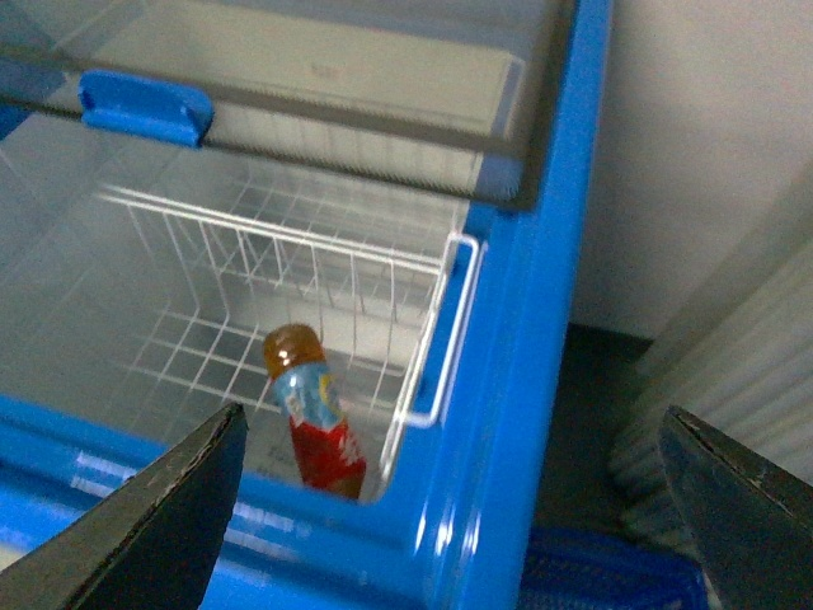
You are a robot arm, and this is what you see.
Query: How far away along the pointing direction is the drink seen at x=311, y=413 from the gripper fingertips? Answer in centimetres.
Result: About 28.1 cm.
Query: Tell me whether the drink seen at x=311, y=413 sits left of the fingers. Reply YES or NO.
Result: YES.
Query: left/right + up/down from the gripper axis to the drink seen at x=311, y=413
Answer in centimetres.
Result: Left: 9.7 cm; down: 24.6 cm.
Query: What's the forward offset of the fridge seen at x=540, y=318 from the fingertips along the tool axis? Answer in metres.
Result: About 0.152 m.
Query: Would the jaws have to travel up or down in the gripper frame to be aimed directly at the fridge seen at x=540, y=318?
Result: Down.
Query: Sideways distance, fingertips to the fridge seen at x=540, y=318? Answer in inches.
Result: Right: 2.4 in.
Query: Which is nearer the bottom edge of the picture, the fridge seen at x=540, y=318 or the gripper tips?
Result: The gripper tips.
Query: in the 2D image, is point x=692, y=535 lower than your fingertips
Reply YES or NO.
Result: YES.
